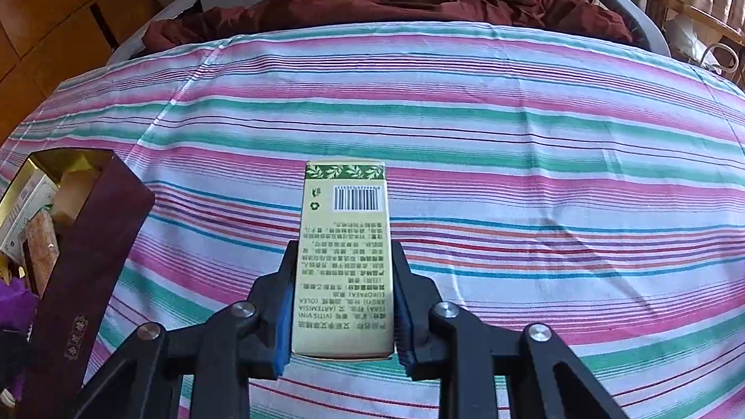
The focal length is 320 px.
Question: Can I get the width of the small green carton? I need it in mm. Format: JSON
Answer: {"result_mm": 30}

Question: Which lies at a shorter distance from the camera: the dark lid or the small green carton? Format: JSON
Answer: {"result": "small green carton"}

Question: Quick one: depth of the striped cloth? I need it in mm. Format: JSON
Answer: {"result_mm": 207}

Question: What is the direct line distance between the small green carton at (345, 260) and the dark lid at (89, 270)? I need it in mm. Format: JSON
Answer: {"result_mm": 185}

